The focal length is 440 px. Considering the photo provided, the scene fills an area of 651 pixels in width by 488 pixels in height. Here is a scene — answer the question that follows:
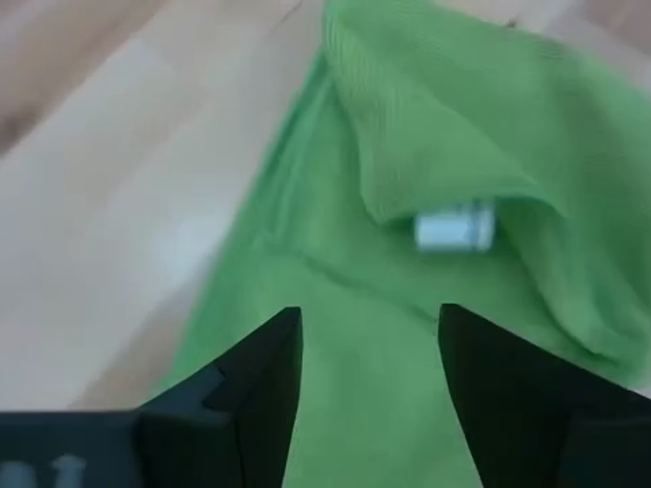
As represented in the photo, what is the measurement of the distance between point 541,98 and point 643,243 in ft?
0.204

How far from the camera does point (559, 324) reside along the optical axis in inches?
6.04

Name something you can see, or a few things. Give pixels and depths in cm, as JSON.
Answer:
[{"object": "white label", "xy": [453, 227], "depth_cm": 14.8}]

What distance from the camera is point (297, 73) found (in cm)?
18.3

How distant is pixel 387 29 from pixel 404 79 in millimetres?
21

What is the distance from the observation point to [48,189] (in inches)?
6.65

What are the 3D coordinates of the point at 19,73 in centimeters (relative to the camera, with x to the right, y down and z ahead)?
(-12.5, -7.0, 18.0)

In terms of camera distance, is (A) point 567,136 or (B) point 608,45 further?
(B) point 608,45

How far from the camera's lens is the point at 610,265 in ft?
0.509

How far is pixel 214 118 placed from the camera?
0.177 meters

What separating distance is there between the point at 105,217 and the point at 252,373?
0.125 m

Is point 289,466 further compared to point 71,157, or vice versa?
point 71,157

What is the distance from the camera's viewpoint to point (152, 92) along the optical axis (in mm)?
179

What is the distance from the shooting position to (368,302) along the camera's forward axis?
0.160 m

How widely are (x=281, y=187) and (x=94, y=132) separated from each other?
0.079 metres

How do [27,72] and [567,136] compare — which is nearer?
[567,136]

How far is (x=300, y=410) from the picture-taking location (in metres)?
0.151

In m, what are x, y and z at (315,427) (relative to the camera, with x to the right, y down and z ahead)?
(-0.004, 0.063, 0.150)
